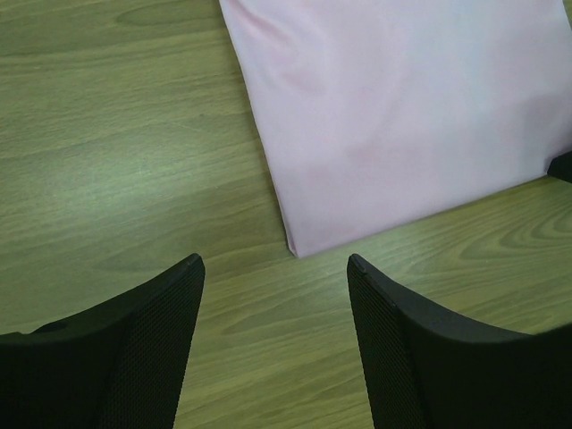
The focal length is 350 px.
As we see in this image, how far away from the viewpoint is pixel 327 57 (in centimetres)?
22.2

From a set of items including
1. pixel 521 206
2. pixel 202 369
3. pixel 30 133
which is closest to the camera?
pixel 30 133

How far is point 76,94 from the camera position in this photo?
217mm

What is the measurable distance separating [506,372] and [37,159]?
259mm

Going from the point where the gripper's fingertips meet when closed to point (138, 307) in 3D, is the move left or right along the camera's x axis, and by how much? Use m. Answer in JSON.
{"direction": "left", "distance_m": 0.032}

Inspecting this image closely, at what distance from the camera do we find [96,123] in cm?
22.1

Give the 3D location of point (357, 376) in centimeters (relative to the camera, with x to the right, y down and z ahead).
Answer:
(5.3, 12.1, 26.7)

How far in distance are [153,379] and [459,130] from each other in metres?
0.248

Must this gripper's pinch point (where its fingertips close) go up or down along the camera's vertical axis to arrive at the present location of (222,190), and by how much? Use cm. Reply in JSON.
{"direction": "up", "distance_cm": 3.8}

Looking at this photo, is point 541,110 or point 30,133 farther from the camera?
point 541,110

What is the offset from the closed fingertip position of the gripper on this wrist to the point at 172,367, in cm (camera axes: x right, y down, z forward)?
(-3.0, 2.9, -3.8)

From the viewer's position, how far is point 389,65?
227 millimetres

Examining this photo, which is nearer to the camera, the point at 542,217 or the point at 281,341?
the point at 281,341

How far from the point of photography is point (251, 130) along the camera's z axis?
9.32 inches

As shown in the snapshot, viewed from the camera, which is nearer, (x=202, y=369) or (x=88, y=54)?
(x=88, y=54)

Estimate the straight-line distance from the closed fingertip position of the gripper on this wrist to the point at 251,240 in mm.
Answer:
97

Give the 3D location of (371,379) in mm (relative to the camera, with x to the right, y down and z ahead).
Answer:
(26, 50, 109)

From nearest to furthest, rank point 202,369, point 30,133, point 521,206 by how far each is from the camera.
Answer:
1. point 30,133
2. point 202,369
3. point 521,206

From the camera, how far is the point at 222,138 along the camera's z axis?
0.768 ft

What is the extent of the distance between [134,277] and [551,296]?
0.330 metres

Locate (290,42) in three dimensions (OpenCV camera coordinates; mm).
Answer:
(1, -115, 227)

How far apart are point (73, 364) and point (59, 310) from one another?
20.4cm

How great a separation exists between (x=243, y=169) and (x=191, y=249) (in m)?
0.065

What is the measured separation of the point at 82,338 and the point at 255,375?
21.1cm

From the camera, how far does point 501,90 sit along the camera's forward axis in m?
0.254

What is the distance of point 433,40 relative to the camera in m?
0.234

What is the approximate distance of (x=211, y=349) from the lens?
0.247 metres
